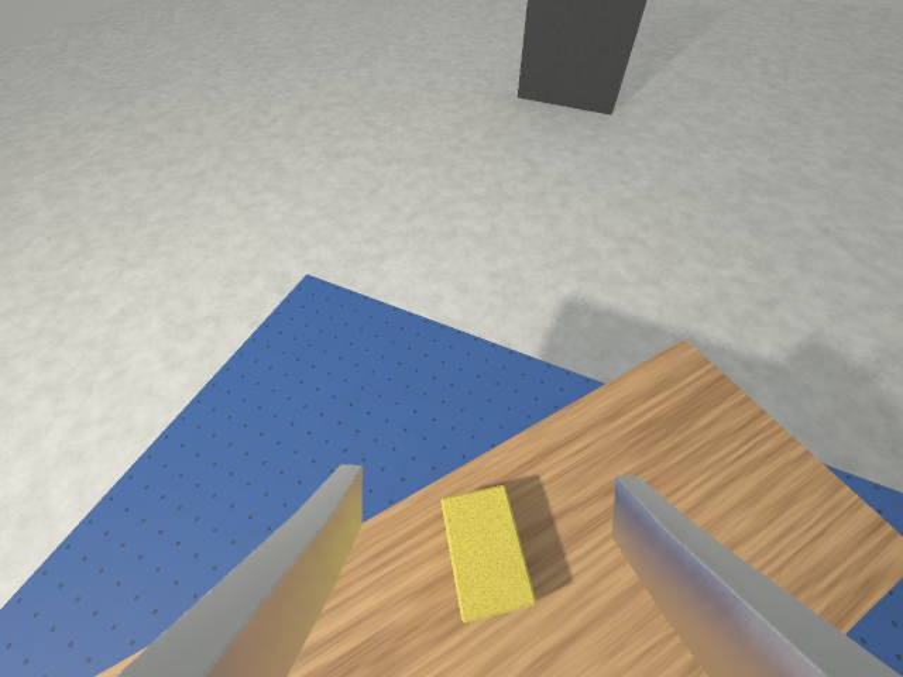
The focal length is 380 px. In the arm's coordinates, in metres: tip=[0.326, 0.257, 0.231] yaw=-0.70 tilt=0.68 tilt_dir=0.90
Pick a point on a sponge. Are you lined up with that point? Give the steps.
Sponge: pixel (486, 554)
Going straight down, the gripper lands at: (473, 562)
Gap right in the picture ≈ 0.011 m
Gap up in the picture ≈ 0.005 m
Picture right, in the arm's axes = (cos(yaw), sin(yaw)) = (cos(-0.70), sin(-0.70)) = (0.765, -0.644)
Picture up, in the arm's axes = (-sin(yaw), cos(yaw)) = (0.644, 0.765)
Move = gap right * picture right + gap up * picture up = 0.011 * (0.765, -0.644) + 0.005 * (0.644, 0.765) = (0.012, -0.003) m
Target = tip + move = (0.326, 0.257) + (0.012, -0.003) = (0.338, 0.254) m
Length of the move = sqrt(0.012^2 + (-0.003)^2) = 0.012 m
Lined up (within 0.02 m)? 0.012 < 0.02, so yes
